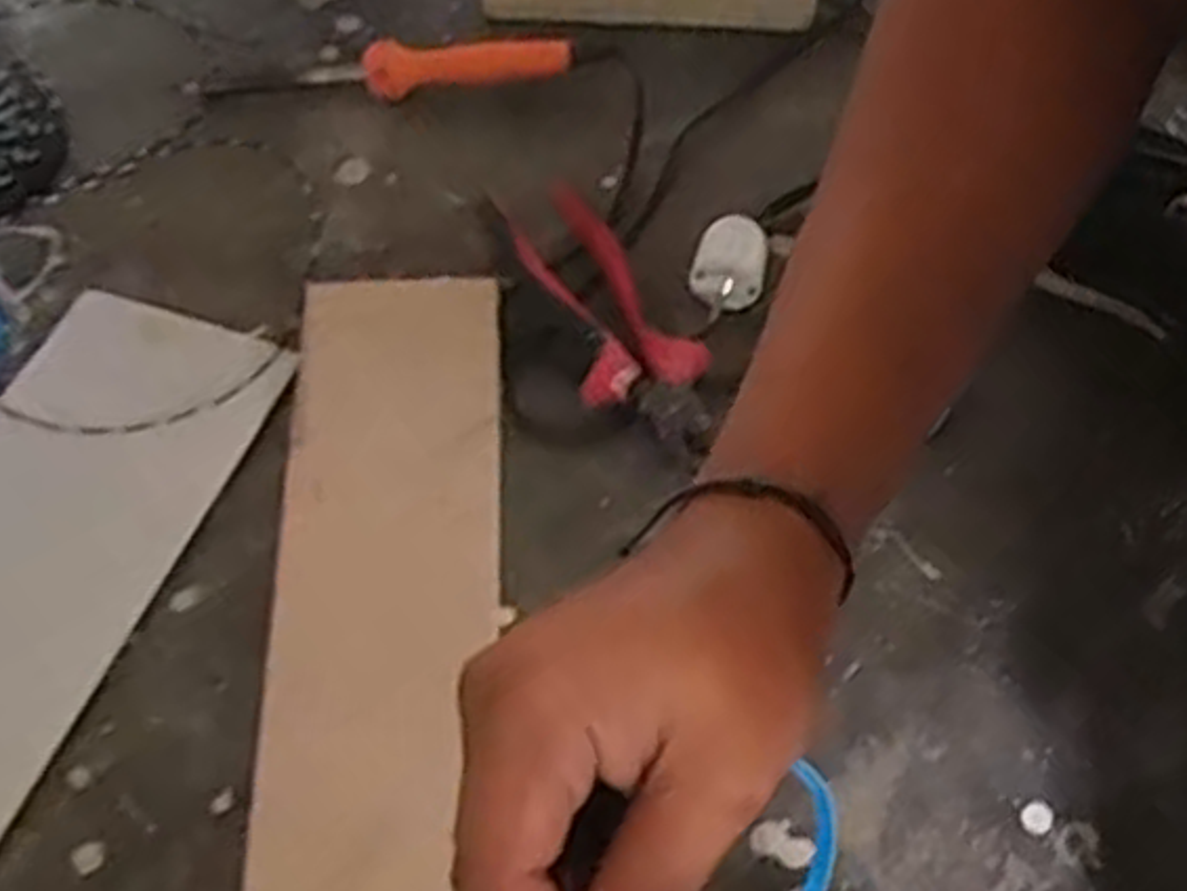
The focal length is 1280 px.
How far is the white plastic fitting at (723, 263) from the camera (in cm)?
66.3
